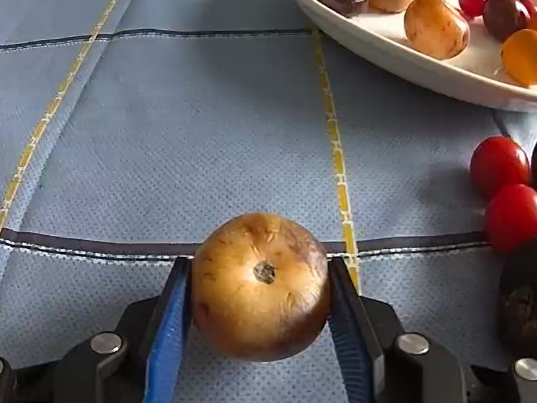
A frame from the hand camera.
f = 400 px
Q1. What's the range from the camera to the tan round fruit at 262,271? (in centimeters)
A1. about 10.5 cm

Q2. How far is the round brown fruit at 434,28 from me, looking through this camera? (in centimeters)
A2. about 20.7 cm

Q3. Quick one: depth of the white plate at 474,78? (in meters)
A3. about 0.170 m

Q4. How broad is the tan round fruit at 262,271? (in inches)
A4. about 1.5 in

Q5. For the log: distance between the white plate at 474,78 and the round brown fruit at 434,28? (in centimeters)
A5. about 5.2 cm

